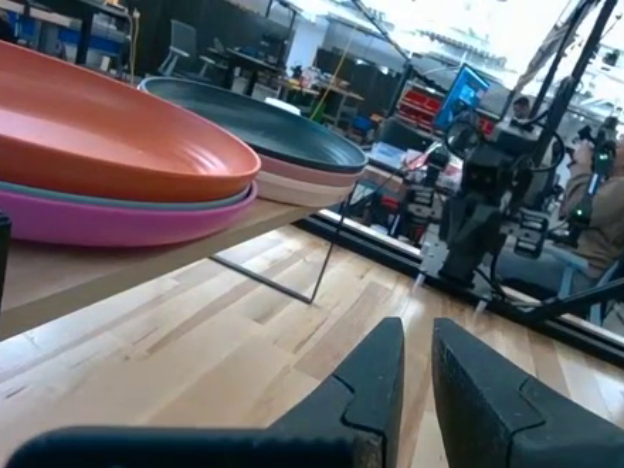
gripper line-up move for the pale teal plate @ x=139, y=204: 4.2 inches to the left and 0.5 inches up
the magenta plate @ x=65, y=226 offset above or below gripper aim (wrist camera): 0.4 inches up
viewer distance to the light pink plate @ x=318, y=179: 13.8 inches
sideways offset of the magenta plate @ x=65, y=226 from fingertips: 5.0 inches to the left
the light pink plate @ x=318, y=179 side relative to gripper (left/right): Left
